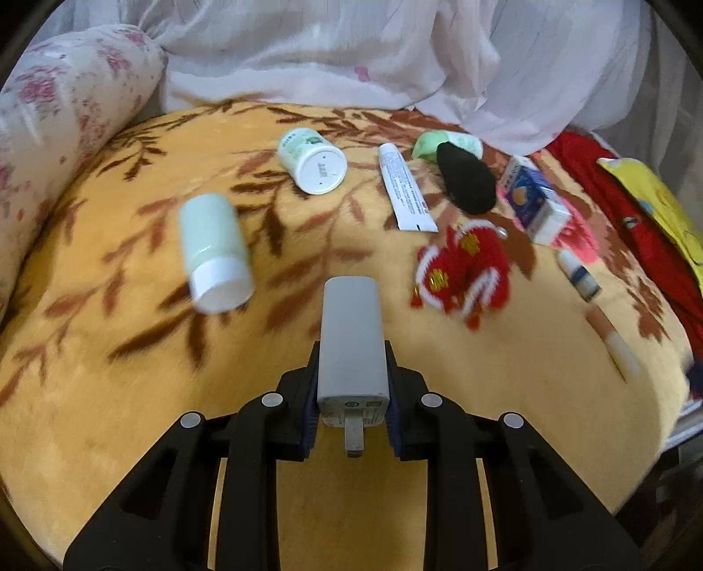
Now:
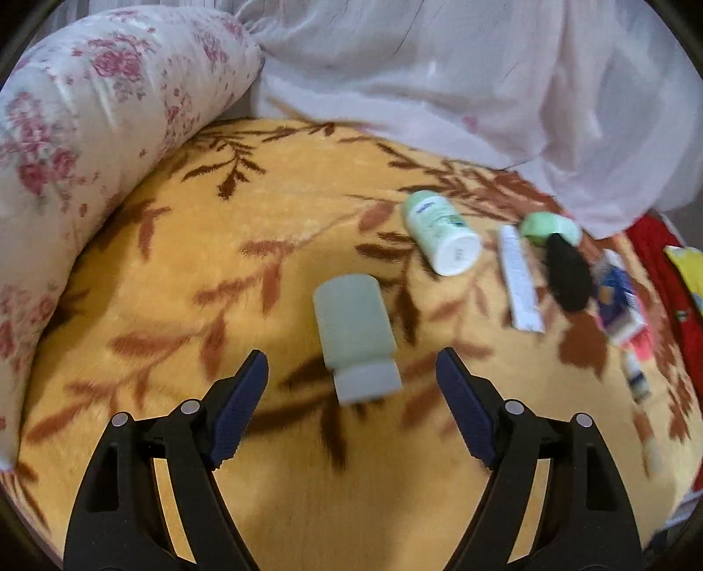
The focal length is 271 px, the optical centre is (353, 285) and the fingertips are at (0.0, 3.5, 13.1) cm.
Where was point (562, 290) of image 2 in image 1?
[457, 193]
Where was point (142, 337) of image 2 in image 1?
[64, 300]
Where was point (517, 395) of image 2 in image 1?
[407, 290]
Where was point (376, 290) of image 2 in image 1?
[223, 202]
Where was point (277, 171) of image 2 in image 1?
[176, 150]
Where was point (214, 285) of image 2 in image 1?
[117, 245]
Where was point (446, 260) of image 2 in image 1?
[309, 177]
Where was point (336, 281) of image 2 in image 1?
[190, 202]
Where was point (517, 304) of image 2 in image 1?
[399, 207]
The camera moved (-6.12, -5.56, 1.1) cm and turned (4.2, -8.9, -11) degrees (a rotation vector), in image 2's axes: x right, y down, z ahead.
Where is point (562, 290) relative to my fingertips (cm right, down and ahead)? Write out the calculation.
Match in image 1: (457, 193)
Lens distortion: too large to triangulate
Depth by eye ≈ 21.9 cm
Right of the camera ≈ 21.6 cm
Down from the camera ≈ 0.5 cm
Offset = (right, down, depth) − fingertips = (21.6, 0.5, 21.9) − (0.0, 3.5, 13.1) = (21.6, -3.0, 8.8) cm
If I closed now, would that point be between the fingertips? no
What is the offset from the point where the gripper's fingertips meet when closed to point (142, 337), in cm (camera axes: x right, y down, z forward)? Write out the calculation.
Match in image 1: (64, 300)
Lens distortion: too large to triangulate
Depth by eye ≈ 14.0 cm
Right of the camera ≈ -14.4 cm
Down from the camera ≈ 3.6 cm
Offset = (right, down, depth) − fingertips = (-14.4, 3.6, 14.0) − (0.0, 3.5, 13.1) = (-14.4, 0.1, 0.9) cm
If I closed now, would that point be between the fingertips? no
